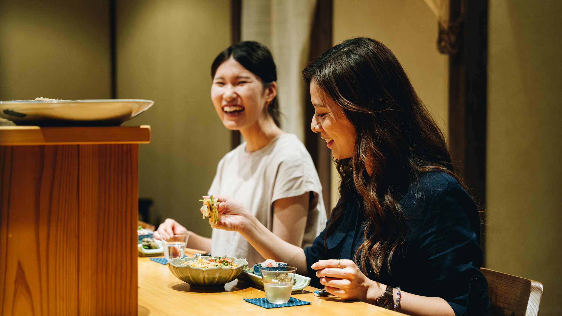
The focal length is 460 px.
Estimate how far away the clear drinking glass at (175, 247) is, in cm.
179.3
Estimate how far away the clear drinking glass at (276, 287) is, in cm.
130.1
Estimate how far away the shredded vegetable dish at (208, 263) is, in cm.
147.5
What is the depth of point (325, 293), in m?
1.422
